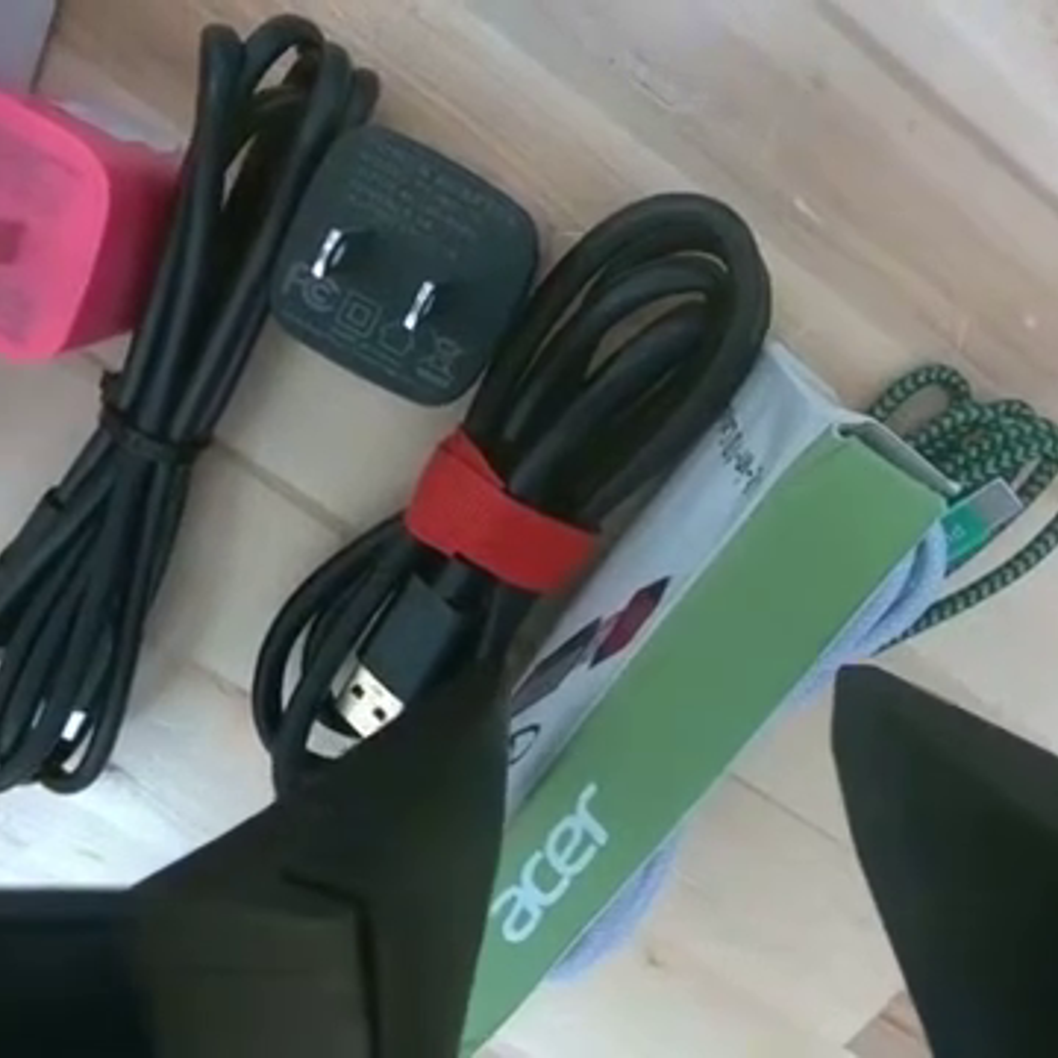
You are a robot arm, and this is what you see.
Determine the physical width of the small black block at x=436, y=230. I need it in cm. 3.3
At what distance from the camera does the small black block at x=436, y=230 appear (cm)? 13.2
